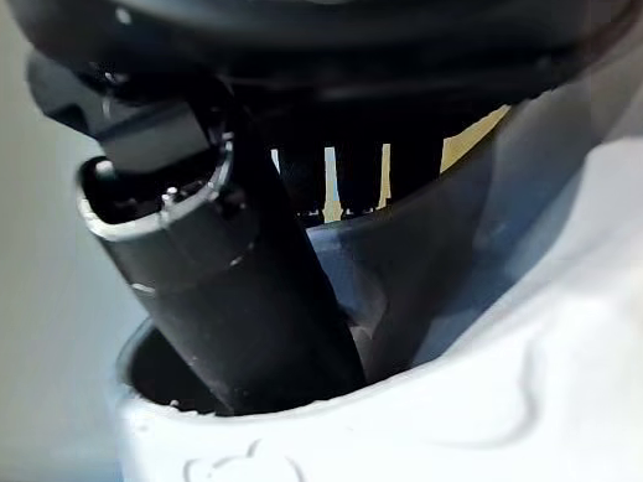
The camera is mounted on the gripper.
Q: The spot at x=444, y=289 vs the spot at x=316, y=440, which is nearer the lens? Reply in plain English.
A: Between the spot at x=444, y=289 and the spot at x=316, y=440, the lens is nearest to the spot at x=316, y=440.
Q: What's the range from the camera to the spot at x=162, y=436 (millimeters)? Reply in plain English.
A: The depth of the spot at x=162, y=436 is 61 mm.
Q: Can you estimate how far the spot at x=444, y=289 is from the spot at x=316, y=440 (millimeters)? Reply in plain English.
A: Going straight from the spot at x=316, y=440 to the spot at x=444, y=289 covers 49 mm.
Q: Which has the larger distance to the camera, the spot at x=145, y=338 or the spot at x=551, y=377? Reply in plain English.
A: Looking at the spot at x=145, y=338 and the spot at x=551, y=377, the one further back is the spot at x=145, y=338.
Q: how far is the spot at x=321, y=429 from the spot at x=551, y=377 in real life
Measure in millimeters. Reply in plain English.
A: The segment joining the spot at x=551, y=377 and the spot at x=321, y=429 has a length of 31 mm.
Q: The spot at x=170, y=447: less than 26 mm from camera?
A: No
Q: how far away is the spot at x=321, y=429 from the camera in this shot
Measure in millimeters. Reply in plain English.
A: The range from the camera to the spot at x=321, y=429 is 54 mm.
